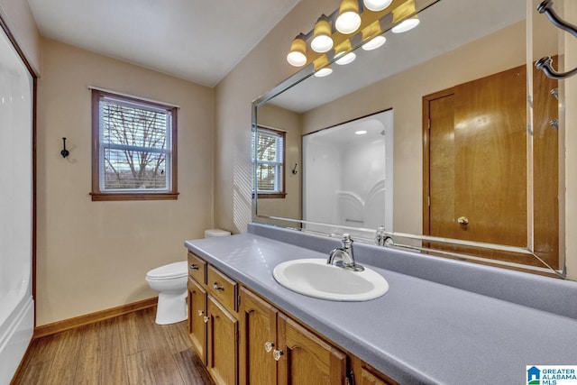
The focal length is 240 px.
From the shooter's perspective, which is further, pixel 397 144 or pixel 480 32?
pixel 397 144

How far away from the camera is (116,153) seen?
7.56 feet

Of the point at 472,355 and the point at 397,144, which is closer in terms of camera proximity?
the point at 472,355

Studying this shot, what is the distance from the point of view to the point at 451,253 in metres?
0.93

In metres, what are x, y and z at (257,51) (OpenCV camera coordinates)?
(-0.27, -1.20, 2.05)

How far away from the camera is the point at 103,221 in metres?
2.21

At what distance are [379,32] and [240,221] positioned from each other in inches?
70.8

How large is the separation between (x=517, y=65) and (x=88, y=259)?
10.00ft

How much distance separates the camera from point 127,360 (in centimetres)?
167

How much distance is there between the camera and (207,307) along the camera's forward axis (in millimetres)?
1394

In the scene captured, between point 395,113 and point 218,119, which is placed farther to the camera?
point 218,119

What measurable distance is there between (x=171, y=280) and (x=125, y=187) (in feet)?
3.41

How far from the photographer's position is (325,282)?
1117 mm

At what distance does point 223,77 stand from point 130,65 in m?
0.87

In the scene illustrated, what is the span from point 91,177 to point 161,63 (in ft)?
4.12

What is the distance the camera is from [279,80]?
1803 millimetres

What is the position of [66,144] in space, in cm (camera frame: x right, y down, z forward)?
(-187, -40, 202)

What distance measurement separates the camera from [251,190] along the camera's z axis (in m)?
2.14

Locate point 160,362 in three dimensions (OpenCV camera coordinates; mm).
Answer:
(-881, 1171, 1659)

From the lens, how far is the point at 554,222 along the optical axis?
0.73 metres

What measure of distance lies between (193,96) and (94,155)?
3.81ft

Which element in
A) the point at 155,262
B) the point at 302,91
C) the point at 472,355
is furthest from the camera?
the point at 155,262

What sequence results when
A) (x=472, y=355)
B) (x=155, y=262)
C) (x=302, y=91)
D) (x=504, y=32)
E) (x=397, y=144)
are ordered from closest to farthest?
(x=472, y=355) < (x=504, y=32) < (x=397, y=144) < (x=302, y=91) < (x=155, y=262)
